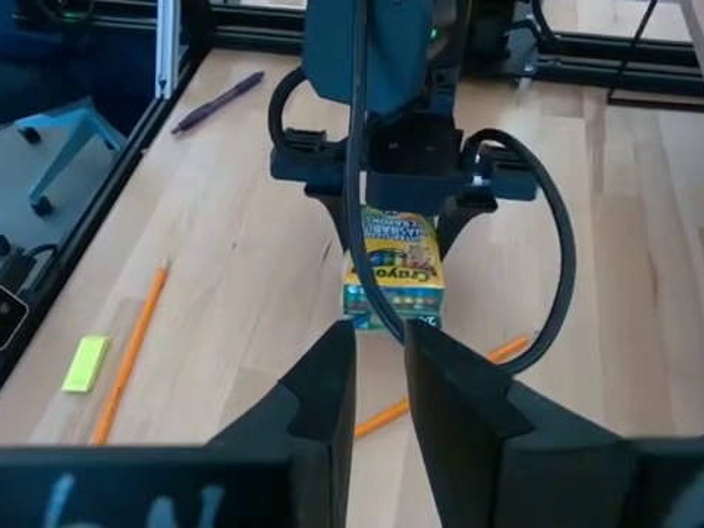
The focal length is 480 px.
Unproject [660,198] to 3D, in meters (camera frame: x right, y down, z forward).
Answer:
(0.308, -0.065, 0.478)

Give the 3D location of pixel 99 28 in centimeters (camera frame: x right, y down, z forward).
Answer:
(-35.8, -33.3, 65.6)

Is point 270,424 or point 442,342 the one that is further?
point 442,342

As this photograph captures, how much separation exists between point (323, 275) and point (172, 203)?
0.597 feet

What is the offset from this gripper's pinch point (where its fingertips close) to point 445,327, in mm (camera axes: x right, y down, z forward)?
(70, 35, 293)

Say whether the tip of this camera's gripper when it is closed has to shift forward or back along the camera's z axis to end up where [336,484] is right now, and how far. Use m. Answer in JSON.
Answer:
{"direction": "back", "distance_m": 0.040}

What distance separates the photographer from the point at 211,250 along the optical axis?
0.449 m

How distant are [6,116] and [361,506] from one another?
57.34 inches

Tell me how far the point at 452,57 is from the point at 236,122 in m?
0.331

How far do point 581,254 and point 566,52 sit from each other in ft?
0.989

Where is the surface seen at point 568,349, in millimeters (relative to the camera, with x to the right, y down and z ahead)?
(176, 70, 391)

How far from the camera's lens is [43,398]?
1.223ft

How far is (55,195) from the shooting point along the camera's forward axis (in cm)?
153.4

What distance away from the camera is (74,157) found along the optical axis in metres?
1.633

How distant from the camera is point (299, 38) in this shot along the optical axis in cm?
61.2

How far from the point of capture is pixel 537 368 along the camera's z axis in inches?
15.03

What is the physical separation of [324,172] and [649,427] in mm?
304

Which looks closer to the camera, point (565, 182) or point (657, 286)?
point (657, 286)

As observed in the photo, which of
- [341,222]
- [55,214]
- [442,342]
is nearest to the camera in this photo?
[442,342]

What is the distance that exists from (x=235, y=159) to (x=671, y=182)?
455 millimetres

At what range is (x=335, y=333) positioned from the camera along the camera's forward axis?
3.81 inches

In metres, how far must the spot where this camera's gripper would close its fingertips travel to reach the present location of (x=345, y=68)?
0.161

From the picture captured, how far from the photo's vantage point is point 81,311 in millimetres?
415

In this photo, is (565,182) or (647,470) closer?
(647,470)

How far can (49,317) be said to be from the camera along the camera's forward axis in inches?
16.26

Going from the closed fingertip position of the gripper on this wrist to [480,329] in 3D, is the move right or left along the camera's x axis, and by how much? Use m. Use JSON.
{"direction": "right", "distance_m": 0.100}

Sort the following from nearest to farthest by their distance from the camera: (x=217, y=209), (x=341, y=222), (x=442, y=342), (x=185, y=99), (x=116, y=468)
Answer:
1. (x=116, y=468)
2. (x=442, y=342)
3. (x=341, y=222)
4. (x=217, y=209)
5. (x=185, y=99)
